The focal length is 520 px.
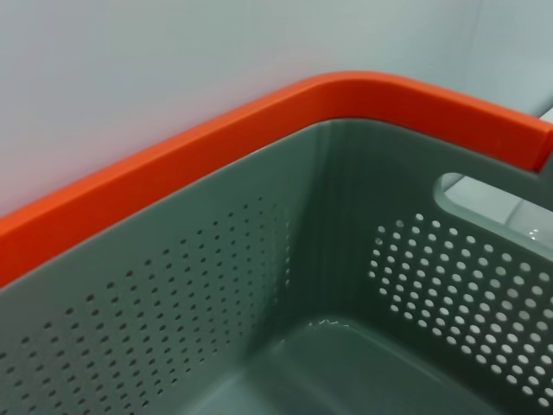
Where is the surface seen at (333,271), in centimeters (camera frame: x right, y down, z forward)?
(4.2, 4.0, 35.4)

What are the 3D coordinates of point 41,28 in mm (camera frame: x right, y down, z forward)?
(-79, -63, 183)

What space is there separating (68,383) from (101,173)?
10.7cm

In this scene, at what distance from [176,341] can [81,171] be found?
4.78 inches

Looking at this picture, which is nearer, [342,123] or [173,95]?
[173,95]

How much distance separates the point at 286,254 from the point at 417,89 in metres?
0.128

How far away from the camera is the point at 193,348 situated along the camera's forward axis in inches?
12.36

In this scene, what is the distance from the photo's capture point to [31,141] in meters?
0.201

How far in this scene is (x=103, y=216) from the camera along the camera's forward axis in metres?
0.220

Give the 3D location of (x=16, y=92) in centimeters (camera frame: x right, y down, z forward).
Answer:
(-9.0, -4.2, 18.8)

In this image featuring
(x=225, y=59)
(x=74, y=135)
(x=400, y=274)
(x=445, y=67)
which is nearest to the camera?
(x=74, y=135)

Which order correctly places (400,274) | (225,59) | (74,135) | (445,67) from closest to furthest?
1. (74,135)
2. (225,59)
3. (400,274)
4. (445,67)

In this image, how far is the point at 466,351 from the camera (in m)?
0.334

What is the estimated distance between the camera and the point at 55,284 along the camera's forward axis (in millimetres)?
219

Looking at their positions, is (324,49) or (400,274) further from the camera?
(400,274)

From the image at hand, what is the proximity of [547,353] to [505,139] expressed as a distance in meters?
0.127

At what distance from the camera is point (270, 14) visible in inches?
9.87

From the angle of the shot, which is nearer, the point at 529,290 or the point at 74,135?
the point at 74,135

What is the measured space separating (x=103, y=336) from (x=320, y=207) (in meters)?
0.143

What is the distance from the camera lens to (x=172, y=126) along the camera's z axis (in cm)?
24.1

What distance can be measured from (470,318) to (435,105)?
0.446 ft

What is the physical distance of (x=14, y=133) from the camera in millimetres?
195

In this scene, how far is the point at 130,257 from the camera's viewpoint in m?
0.239
